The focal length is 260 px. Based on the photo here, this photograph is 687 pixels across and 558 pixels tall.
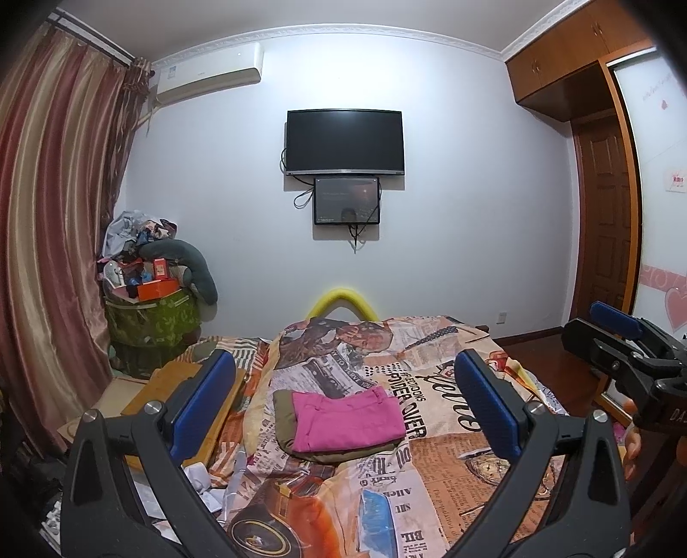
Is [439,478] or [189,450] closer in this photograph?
[189,450]

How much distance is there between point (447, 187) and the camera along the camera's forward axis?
1614mm

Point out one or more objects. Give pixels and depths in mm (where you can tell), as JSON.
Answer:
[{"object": "bed", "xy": [450, 467], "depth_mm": 359}, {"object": "curtain", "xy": [47, 241]}, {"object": "loaded storage bin", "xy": [150, 319], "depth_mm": 1196}, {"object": "television", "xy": [345, 142], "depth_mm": 1469}, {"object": "smaller screen", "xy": [347, 200], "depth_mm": 1532}]

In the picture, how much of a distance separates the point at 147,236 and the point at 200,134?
79.5 cm

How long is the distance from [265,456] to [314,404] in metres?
0.179

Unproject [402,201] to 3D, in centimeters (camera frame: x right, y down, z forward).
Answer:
(37.6, -48.2, 162.0)

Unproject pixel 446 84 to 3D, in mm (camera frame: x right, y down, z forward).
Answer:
(749, -1410, 1455)

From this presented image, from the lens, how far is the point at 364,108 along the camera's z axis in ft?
4.709

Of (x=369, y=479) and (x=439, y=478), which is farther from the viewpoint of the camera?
(x=369, y=479)

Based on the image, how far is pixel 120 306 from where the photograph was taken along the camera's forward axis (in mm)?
1163

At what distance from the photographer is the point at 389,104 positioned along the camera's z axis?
1483 millimetres

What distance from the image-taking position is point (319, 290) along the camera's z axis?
170.1 cm

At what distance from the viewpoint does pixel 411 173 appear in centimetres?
158.6

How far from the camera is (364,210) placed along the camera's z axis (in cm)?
154.9

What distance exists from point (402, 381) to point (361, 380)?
136mm

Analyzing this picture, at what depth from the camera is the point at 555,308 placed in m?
1.874

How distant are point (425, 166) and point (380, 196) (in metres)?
0.380

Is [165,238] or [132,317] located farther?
[165,238]
